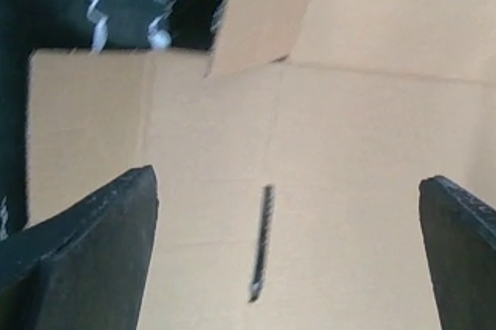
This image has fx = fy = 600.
aligned with the cardboard @ <366, 71> within 5 centimetres? (yes/no)
No.
